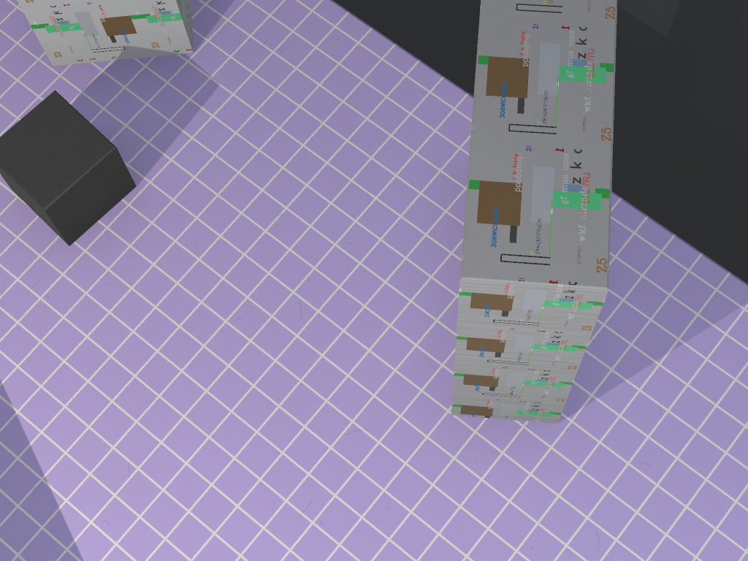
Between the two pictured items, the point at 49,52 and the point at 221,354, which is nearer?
the point at 221,354

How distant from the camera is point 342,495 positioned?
2.228 ft

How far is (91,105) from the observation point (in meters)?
0.770

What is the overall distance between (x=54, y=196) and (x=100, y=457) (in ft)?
0.474

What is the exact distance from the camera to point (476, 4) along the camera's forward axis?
3.339ft

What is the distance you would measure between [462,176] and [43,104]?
0.796ft

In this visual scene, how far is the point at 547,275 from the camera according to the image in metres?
0.495

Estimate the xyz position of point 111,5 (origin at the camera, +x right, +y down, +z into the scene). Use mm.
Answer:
(-150, -157, 725)

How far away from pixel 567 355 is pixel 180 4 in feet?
1.079

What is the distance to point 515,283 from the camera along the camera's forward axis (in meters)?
0.495

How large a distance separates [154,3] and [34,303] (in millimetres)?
185

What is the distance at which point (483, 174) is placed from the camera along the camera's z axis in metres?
0.511

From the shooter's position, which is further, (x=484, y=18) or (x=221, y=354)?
(x=221, y=354)

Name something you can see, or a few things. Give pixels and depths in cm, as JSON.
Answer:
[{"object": "box", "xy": [535, 205], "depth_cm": 50.5}]

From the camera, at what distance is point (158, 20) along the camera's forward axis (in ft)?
2.438

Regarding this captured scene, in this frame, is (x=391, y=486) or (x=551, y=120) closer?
(x=551, y=120)

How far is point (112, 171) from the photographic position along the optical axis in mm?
715

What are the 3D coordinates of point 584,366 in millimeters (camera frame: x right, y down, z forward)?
(116, 47, 699)
